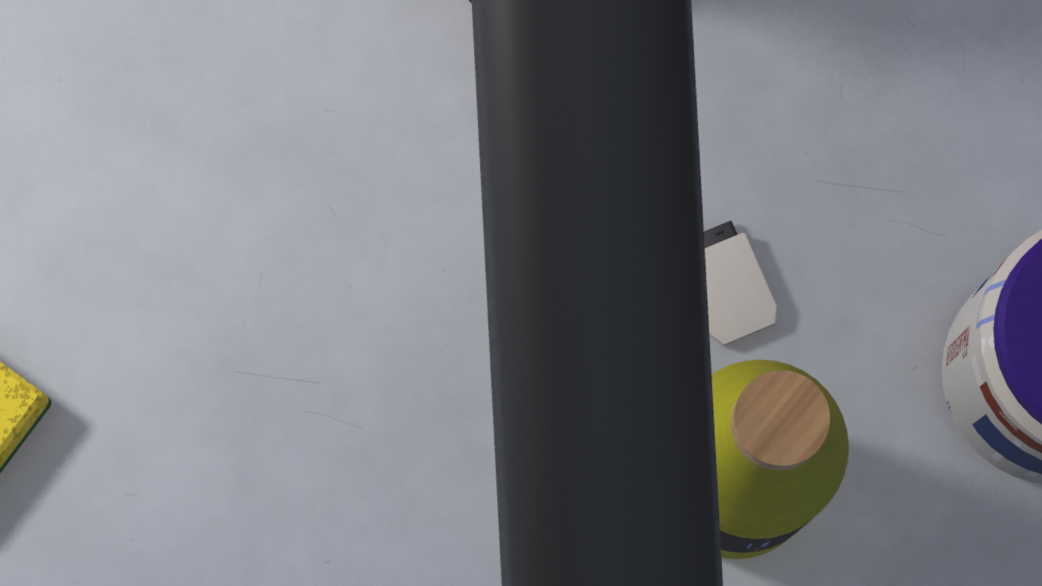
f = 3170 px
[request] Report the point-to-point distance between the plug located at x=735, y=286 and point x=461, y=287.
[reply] about 0.11 meters
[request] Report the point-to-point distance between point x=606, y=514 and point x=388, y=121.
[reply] about 0.65 meters
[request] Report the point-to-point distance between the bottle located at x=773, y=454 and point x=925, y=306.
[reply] about 0.26 meters
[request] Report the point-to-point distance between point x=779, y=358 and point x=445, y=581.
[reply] about 0.15 meters
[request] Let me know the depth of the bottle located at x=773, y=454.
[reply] about 0.99 meters
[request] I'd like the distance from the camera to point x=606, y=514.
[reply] about 0.60 meters
